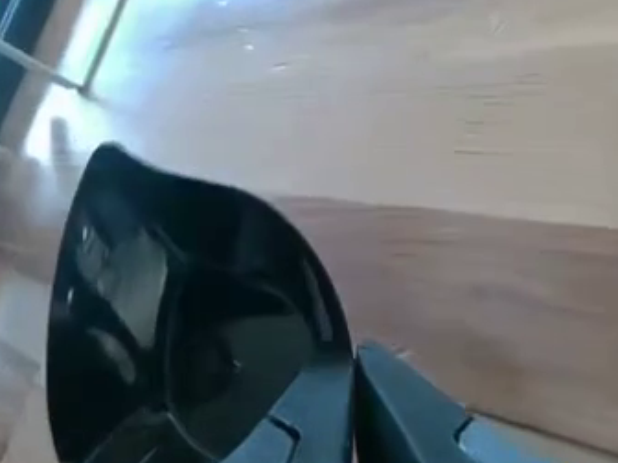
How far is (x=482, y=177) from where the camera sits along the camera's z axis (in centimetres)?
14.4

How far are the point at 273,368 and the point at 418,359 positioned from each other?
0.112 ft

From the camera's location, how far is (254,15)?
0.783 ft

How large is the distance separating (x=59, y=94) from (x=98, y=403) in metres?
0.25

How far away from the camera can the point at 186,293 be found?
0.466 ft

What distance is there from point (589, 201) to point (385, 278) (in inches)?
1.99

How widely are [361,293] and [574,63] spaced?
7.4 centimetres

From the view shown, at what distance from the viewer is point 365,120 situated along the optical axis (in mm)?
177

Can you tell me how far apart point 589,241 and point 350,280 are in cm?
6.0

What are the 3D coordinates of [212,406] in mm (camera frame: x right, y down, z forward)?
(-23, 41, 137)

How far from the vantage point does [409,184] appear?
0.16 metres

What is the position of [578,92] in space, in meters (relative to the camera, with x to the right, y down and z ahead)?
(0.061, -0.031, 0.136)

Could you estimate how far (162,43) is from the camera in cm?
28.4

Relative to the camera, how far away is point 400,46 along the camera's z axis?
0.18 m

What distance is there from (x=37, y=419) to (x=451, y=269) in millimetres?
186

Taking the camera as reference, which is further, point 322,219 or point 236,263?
point 322,219

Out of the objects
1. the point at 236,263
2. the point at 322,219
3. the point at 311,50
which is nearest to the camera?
the point at 236,263

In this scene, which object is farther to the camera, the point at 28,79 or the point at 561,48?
the point at 28,79

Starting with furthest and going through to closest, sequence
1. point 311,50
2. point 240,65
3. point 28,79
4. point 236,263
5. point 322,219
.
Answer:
point 28,79
point 240,65
point 311,50
point 322,219
point 236,263

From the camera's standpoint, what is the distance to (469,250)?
139 millimetres

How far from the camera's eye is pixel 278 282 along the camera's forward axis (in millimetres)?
129

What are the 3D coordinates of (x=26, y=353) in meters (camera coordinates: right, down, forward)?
(-0.127, 0.055, 0.262)

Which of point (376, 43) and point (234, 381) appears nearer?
point (234, 381)
